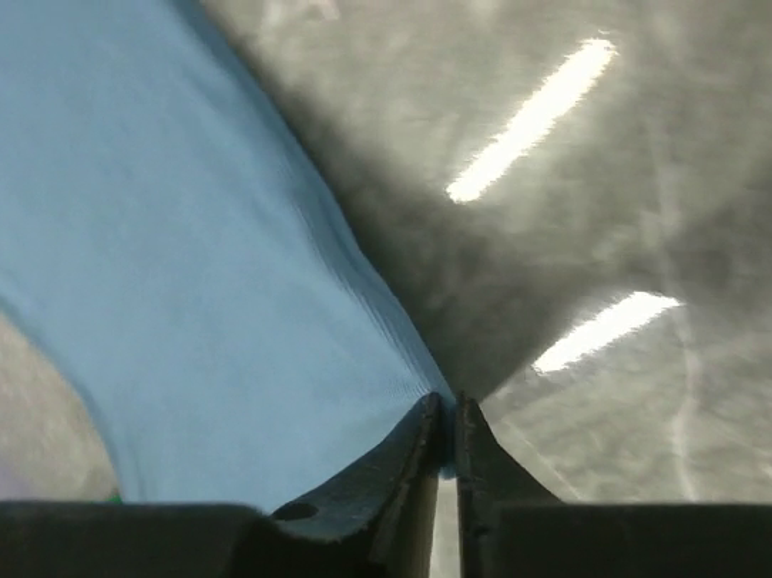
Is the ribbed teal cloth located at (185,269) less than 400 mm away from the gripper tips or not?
yes
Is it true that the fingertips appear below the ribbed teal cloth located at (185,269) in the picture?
yes
